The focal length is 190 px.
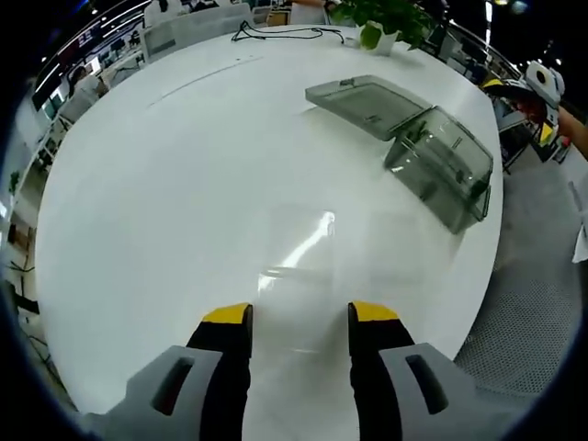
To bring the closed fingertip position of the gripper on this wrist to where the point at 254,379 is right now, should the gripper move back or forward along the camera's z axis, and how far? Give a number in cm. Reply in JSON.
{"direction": "back", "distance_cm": 1.8}

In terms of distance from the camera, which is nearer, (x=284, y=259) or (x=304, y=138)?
(x=284, y=259)

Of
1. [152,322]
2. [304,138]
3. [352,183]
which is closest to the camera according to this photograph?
[152,322]

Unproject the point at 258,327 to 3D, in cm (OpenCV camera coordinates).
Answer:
(-2.7, 7.4, 11.6)

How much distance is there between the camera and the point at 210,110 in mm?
218

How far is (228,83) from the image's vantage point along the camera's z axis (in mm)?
259

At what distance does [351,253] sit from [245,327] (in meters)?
0.094

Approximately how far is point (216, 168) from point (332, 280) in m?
0.145

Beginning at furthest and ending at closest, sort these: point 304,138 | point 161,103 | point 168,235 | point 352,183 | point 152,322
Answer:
point 161,103 → point 304,138 → point 352,183 → point 168,235 → point 152,322

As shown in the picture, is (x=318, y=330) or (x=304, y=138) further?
(x=304, y=138)

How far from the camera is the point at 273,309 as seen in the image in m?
0.122

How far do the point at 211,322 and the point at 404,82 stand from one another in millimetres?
544

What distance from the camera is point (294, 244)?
0.471ft

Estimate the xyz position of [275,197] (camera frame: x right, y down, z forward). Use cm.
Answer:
(-1.9, -1.9, 16.1)

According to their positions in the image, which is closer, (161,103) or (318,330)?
(318,330)

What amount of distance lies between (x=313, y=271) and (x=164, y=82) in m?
0.521

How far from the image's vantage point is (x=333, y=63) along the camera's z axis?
0.324m

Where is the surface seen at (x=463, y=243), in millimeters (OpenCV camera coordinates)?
(177, 26, 151)

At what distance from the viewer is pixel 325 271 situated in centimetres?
13.6

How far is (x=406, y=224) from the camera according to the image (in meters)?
0.156

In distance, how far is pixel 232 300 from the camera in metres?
0.123

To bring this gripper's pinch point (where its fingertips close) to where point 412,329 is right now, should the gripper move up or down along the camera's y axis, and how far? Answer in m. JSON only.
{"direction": "down", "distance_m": 0.029}

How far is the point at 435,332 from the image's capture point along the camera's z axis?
4.46 inches

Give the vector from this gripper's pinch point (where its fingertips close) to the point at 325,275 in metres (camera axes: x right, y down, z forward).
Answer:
(0.016, -0.018, 0.019)

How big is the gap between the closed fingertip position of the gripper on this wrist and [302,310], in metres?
0.008

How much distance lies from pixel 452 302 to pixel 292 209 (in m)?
0.173

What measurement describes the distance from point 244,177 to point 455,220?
0.731 feet
